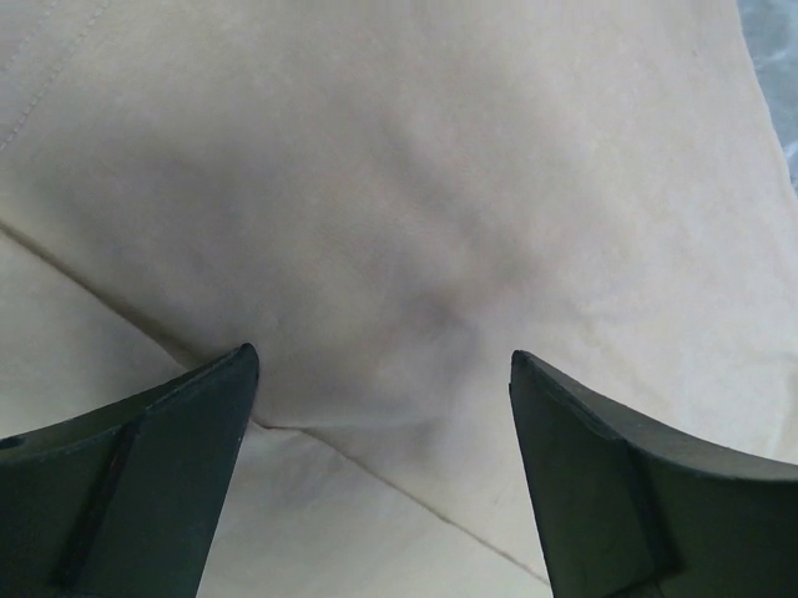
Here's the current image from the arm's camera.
How far must the end effector move forward until its tips are level with the tan cloth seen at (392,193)? -> 3.9 centimetres.
Please check if the fingers are aligned to the tan cloth within 4.5 centimetres. Write 1 for yes and 0 for no. -> 1
